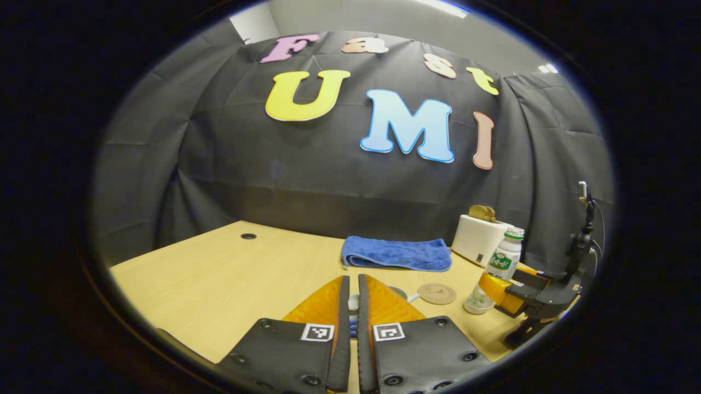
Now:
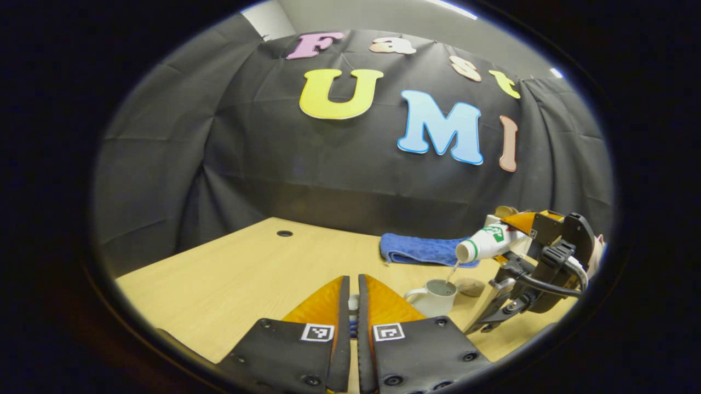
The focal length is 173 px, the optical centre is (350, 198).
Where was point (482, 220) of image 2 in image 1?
[455, 221]
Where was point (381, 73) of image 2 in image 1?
[348, 73]
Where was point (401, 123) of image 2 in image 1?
[366, 122]
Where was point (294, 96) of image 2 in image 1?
[262, 99]
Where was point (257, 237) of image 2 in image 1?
[222, 239]
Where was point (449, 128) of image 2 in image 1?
[416, 126]
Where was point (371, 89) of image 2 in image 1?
[336, 89]
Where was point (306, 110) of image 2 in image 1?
[270, 113]
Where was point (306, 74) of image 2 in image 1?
[276, 77]
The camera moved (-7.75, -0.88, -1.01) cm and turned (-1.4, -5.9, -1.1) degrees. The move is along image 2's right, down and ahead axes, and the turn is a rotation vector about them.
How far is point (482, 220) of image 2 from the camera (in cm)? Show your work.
In image 1: (455, 221)
Lens distortion: too large to triangulate
Estimated depth ≈ 62.8 cm
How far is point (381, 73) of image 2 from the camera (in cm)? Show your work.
In image 1: (348, 73)
Lens distortion: too large to triangulate
Estimated depth ≈ 60.6 cm
